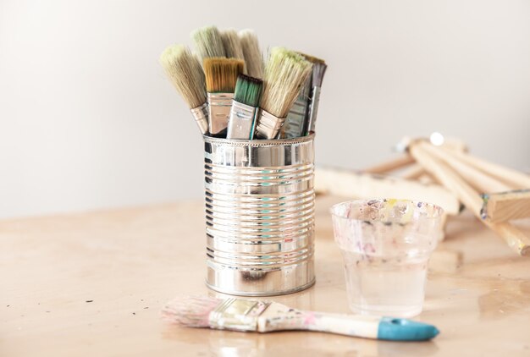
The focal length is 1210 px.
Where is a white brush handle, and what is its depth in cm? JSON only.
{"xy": [317, 321], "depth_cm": 77.2}
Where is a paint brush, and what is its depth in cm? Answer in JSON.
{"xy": [289, 320], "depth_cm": 77.5}
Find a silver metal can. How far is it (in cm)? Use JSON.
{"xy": [260, 216], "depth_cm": 83.3}
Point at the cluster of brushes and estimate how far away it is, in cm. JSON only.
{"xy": [245, 85], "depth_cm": 80.5}
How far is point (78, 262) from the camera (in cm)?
95.0
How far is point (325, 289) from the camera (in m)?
0.866
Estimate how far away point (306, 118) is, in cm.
85.8
